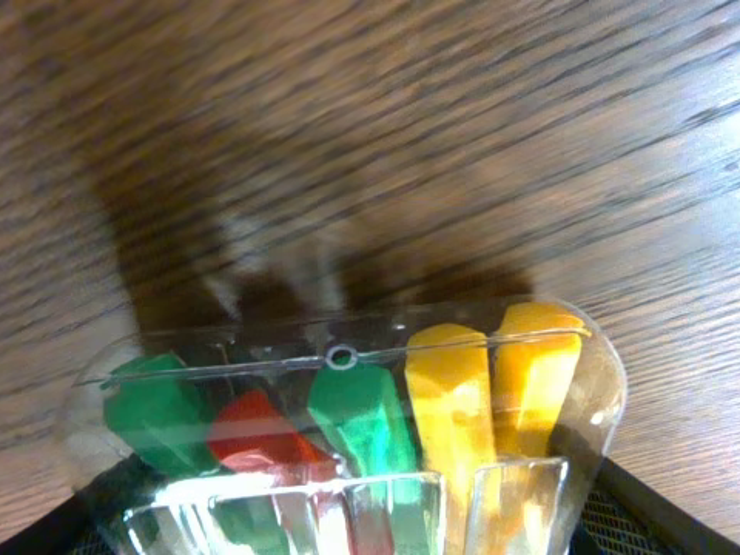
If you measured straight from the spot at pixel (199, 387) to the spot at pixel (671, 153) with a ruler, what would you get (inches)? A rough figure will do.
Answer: 3 inches
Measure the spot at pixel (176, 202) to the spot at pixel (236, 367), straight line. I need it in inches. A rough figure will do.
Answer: 1 inch
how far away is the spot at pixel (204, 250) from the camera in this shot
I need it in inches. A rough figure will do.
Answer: 3 inches
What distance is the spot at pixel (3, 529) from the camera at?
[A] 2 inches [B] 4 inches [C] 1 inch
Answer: B
